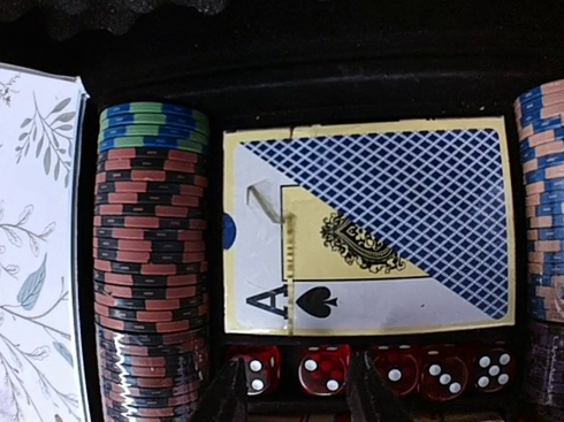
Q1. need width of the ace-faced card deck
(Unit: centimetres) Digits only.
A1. 6.3

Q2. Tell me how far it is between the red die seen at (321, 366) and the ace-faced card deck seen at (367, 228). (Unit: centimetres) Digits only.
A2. 4.8

